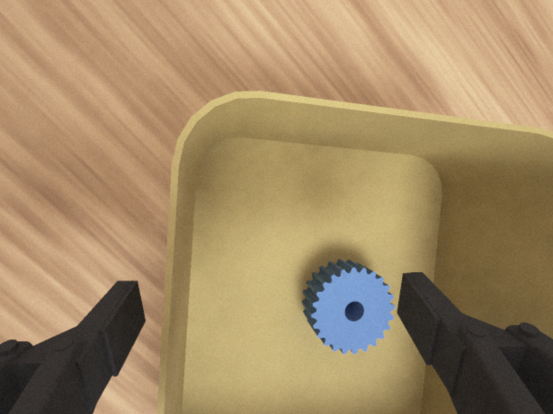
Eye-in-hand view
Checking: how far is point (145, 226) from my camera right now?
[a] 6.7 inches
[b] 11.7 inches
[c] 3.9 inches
[a]
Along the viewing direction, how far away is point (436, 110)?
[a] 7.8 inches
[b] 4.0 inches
[a]
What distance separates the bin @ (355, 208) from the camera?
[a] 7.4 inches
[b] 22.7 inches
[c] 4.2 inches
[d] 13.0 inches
[a]
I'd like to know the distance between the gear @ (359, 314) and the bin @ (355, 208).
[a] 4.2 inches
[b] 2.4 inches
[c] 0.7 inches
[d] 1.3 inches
[b]
